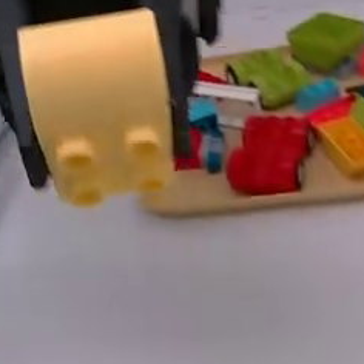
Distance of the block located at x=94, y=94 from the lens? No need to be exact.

0.13 meters

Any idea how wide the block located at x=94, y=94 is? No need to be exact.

0.03 meters

